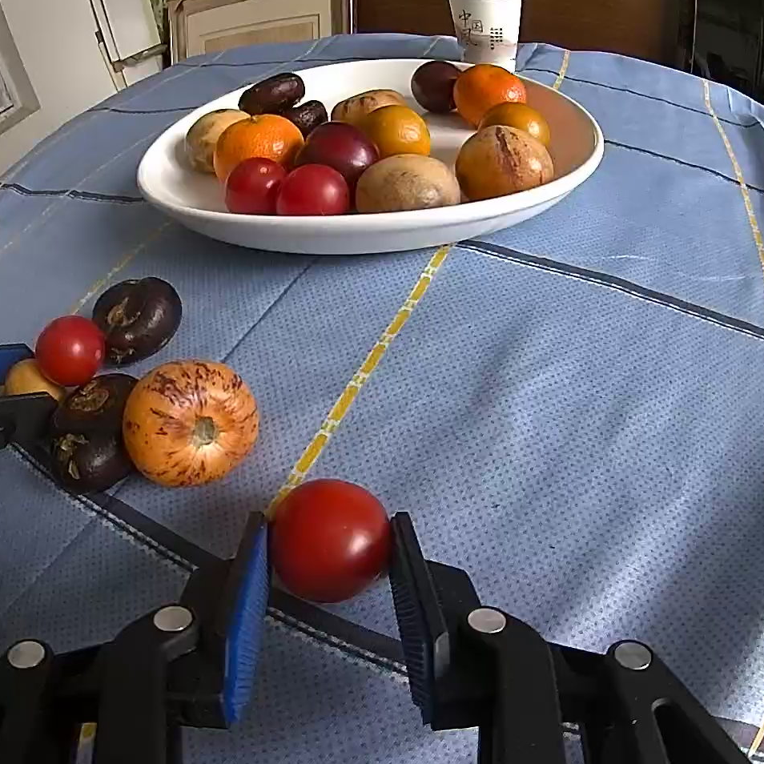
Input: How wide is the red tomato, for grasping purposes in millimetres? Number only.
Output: 29
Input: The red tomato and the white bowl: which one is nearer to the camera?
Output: red tomato
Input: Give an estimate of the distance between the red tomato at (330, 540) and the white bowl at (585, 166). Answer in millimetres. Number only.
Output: 183
